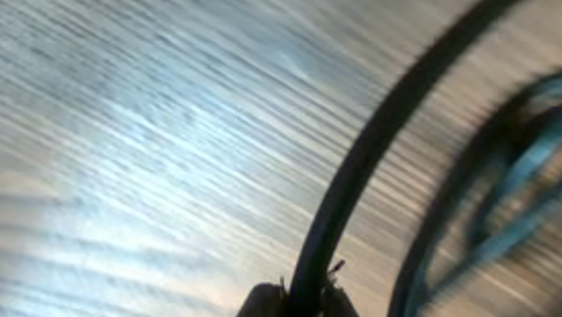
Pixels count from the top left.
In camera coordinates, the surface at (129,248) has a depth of 9.1 in.
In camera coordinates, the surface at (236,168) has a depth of 8.1 in.
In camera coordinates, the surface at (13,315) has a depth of 10.1 in.
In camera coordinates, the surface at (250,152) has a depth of 8.0 in.
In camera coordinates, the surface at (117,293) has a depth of 9.6 in.
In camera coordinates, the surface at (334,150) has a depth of 7.9 in.
